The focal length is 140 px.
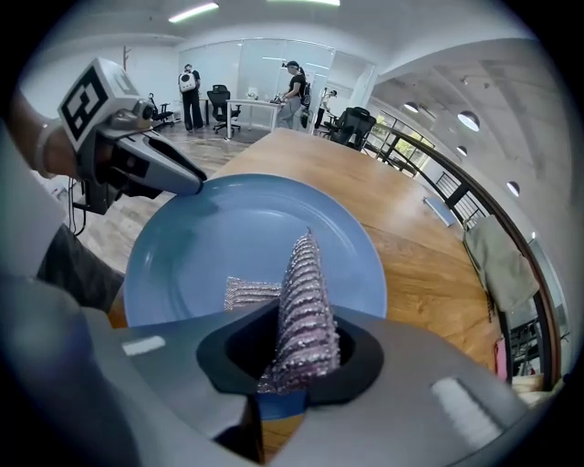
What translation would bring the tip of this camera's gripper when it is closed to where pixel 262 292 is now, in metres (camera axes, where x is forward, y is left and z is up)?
(0.016, 0.021, -0.001)

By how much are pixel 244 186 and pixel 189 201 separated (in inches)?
2.99

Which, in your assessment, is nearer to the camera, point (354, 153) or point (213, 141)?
point (354, 153)

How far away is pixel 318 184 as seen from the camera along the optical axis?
10.69 inches

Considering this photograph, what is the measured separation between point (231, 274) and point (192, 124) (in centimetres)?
411.4

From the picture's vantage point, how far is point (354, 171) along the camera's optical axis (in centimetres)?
37.0

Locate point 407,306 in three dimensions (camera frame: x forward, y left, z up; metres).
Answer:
(0.142, -0.156, -0.099)

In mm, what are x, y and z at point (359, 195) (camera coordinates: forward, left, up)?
(284, -150, 86)

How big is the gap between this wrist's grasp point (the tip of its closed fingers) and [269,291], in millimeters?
21

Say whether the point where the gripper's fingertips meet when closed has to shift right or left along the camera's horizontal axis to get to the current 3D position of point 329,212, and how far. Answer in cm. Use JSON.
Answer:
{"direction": "right", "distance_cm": 5.9}

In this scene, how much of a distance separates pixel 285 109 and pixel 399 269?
10.096 feet

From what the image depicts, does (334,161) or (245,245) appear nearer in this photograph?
(245,245)

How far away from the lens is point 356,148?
2.030 meters

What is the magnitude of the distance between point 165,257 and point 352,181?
38.4 centimetres

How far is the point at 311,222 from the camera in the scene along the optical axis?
0.614 feet

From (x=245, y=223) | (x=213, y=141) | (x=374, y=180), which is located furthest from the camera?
(x=213, y=141)

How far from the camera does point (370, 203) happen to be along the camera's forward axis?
0.273m

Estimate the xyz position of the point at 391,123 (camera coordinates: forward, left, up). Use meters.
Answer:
(4.012, -4.089, 4.562)

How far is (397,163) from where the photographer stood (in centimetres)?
464.5

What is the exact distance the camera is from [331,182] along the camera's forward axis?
0.288 m

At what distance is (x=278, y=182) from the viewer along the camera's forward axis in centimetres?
19.5

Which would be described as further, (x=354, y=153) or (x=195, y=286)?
(x=354, y=153)

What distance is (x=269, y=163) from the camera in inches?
11.32

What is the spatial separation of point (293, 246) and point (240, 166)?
0.214 metres

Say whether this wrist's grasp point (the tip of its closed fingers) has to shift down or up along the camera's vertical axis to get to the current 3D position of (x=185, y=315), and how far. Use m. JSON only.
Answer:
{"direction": "down", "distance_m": 0.019}

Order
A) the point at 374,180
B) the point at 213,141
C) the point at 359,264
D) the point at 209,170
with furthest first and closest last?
1. the point at 213,141
2. the point at 209,170
3. the point at 374,180
4. the point at 359,264

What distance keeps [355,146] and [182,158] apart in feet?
8.614
